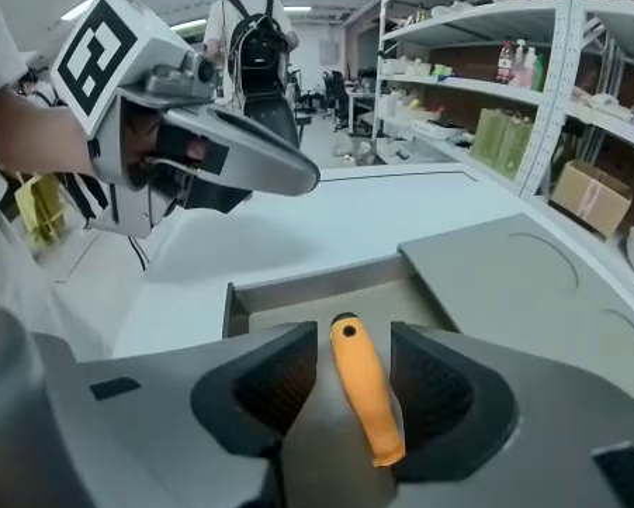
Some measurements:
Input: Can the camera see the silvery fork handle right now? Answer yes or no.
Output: no
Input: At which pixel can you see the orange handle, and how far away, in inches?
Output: (363,403), 4.3 inches
